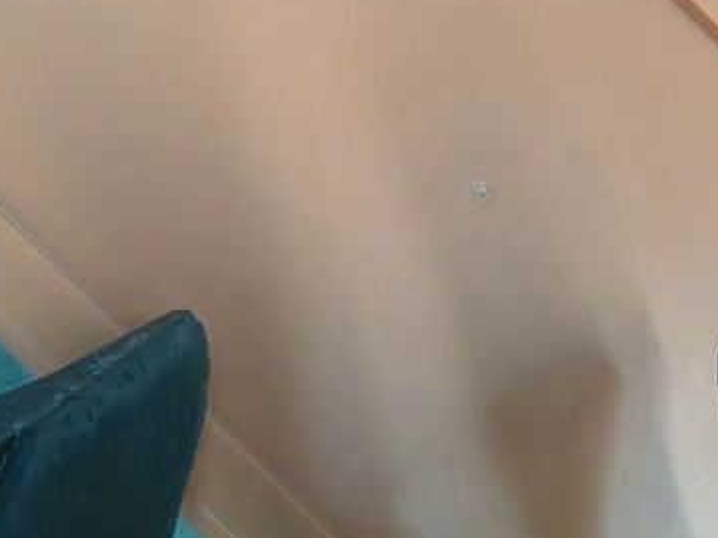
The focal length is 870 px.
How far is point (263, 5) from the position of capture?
0.559 ft

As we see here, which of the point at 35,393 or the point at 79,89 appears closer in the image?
the point at 35,393

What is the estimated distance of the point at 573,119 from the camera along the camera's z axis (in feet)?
0.57

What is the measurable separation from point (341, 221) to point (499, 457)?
0.05m

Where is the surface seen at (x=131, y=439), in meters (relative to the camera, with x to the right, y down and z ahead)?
(-0.030, 0.023, 0.121)

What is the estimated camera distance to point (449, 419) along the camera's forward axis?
15.9 centimetres

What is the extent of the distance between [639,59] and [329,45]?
0.215ft

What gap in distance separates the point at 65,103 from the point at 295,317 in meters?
0.06

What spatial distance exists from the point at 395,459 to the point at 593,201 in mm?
64

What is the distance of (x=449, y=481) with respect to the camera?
15.6cm

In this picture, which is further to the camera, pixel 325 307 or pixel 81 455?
pixel 325 307

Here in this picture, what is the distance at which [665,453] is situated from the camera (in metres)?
0.16

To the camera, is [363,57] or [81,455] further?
[363,57]

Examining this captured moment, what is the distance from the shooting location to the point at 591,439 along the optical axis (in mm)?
161

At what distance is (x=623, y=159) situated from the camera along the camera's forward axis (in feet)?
0.56

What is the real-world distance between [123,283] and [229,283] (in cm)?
1.8

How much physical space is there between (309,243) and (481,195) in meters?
0.04

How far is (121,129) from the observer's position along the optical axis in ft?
0.53

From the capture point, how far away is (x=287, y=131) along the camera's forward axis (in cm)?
16.6

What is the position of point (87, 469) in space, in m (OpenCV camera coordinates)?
(-0.032, 0.024, 0.109)

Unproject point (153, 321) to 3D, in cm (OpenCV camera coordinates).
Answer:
(-3.5, 0.9, 15.6)
